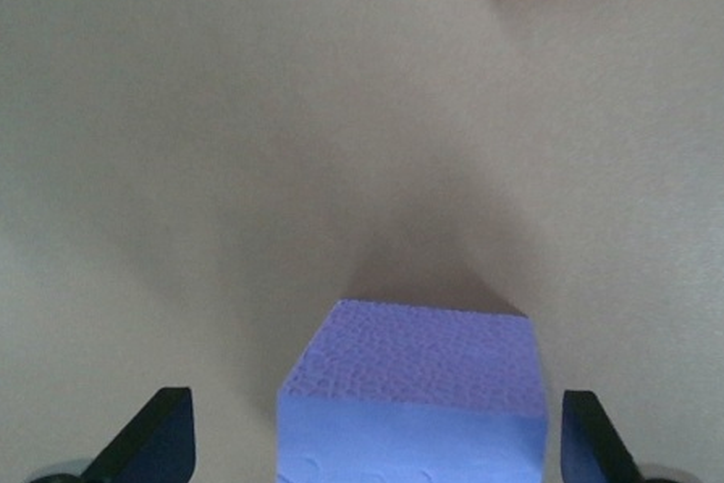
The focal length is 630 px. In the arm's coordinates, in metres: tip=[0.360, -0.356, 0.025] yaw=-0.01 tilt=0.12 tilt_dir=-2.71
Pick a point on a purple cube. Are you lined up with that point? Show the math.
Purple cube: pixel (412, 441)
Where the gripper would land: (377, 426)
Error right in the picture ≈ 0.013 m
Error up in the picture ≈ 0.012 m, after correcting for the viewing angle (in raw pixels, the point is below the landing spot)
Picture right, in the arm's axes = (cos(yaw), sin(yaw)) = (cos(-0.01), sin(-0.01)) = (1.000, -0.010)
Picture up, in the arm's axes = (-sin(yaw), cos(yaw)) = (0.010, 1.000)
Move = error right * picture right + error up * picture up = 0.013 * (1.000, -0.010) + 0.012 * (0.010, 1.000) = (0.013, 0.012) m
Goal = tip + move = (0.360, -0.356) + (0.013, 0.012) = (0.373, -0.344) m
Distance to move = sqrt(0.013^2 + 0.012^2) = 0.018 m
Lined up (within 0.02 m)? 0.018 < 0.02, so yes
